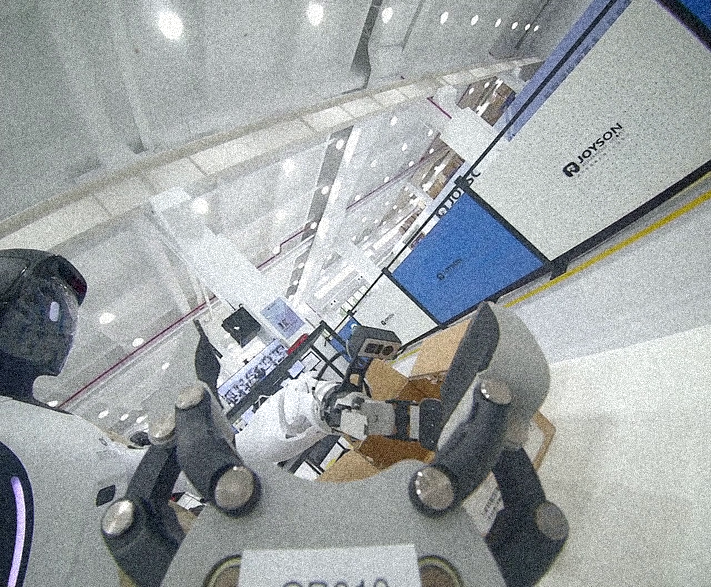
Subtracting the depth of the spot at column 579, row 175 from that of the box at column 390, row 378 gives -102.8 cm.
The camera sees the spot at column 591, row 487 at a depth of 31.9 cm.
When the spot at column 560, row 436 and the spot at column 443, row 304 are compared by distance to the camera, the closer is the spot at column 560, row 436.
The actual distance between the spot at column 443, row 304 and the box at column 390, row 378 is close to 281.6 cm.
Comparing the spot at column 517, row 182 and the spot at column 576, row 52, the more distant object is the spot at column 517, row 182.
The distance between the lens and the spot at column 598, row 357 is 45.4 cm.
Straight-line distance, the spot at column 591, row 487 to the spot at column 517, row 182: 232.1 cm.
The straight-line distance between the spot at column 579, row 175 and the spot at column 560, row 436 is 217.6 cm.
